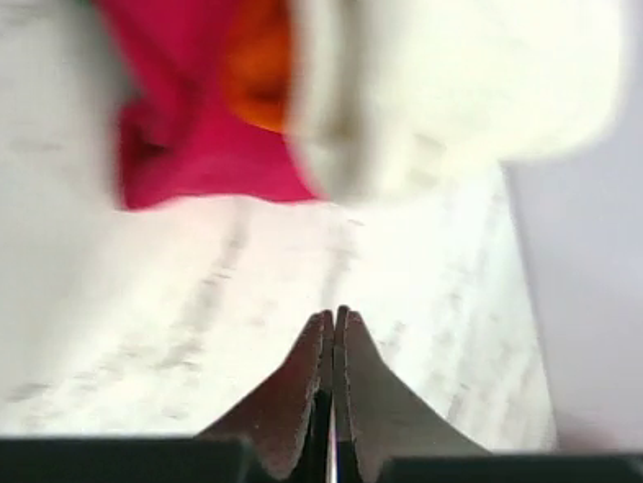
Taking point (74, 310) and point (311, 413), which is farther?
point (74, 310)

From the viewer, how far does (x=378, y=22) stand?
0.587ft

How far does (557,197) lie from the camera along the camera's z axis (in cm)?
61.2

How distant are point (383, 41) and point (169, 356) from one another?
0.189 meters

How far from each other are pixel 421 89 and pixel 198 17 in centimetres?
7.4

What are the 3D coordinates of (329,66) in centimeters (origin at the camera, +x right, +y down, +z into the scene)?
(0.2, -4.8, 17.8)

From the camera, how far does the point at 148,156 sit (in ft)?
0.823

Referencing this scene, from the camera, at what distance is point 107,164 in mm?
266

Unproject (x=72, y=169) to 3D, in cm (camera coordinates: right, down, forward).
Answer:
(-9.7, -2.8, 25.4)

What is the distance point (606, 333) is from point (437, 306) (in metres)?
0.284

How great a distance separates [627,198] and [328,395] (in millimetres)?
553

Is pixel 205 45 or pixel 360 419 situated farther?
pixel 205 45

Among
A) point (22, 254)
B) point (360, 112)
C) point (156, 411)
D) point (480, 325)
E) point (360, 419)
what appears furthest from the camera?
point (480, 325)

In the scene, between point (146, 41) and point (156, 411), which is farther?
point (156, 411)

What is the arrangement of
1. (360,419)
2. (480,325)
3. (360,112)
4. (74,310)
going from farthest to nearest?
(480,325) > (74,310) > (360,112) > (360,419)

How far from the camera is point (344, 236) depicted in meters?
0.419

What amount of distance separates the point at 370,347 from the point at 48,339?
0.582 feet

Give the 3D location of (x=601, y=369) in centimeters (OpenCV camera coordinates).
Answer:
(34.4, 15.7, 77.3)

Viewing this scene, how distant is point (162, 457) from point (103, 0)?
20.8cm

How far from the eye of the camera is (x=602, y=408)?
83.0 centimetres

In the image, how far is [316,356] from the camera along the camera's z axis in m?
0.112

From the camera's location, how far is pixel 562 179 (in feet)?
1.952

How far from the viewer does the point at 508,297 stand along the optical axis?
2.310ft
